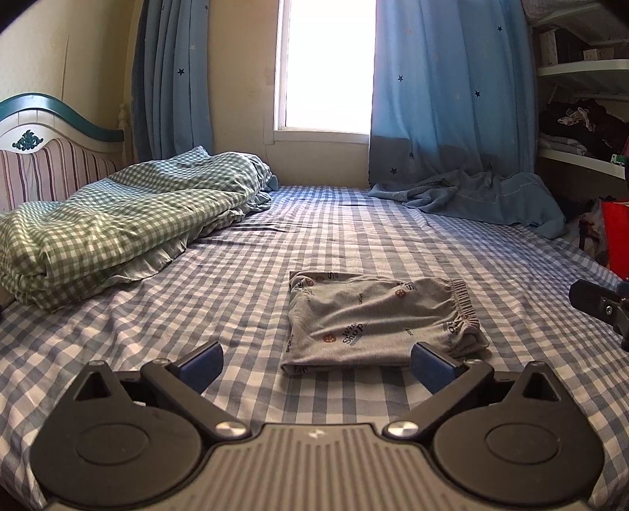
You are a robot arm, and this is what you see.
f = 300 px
the spot at (381, 88) vs the green checked quilt at (123, 219) farther: The spot at (381, 88)
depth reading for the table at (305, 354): Table not found
distance between the spot at (551, 168) and the folded grey pants at (376, 319): 172.5 centimeters
distance camera to the blue checked bedsheet at (234, 283): 53.6 centimeters
sensor-to-spot at (393, 401) distance: 28.7 centimeters
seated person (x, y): Seated person not found
